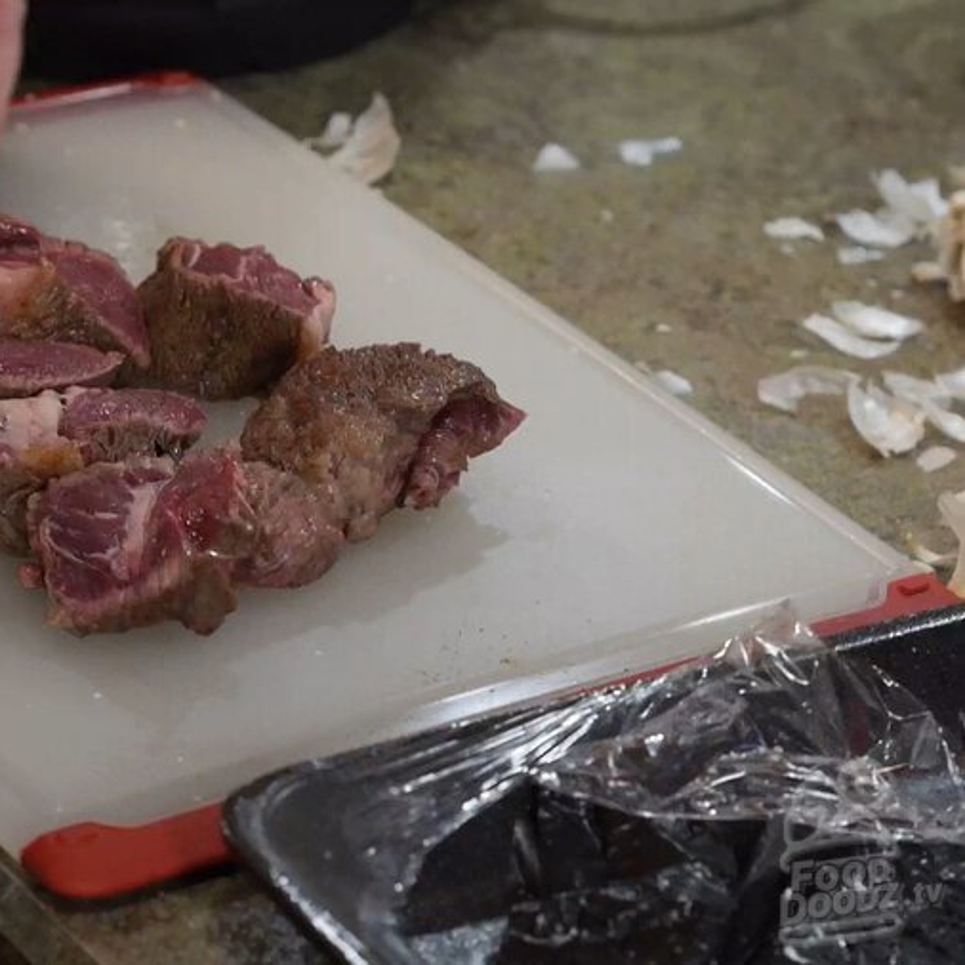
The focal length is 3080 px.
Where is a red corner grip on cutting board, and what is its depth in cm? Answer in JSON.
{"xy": [126, 855], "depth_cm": 72.9}
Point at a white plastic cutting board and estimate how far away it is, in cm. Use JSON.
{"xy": [290, 660], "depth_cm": 81.0}
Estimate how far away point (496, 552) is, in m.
0.855
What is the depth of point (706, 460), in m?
0.893
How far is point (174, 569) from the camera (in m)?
0.795
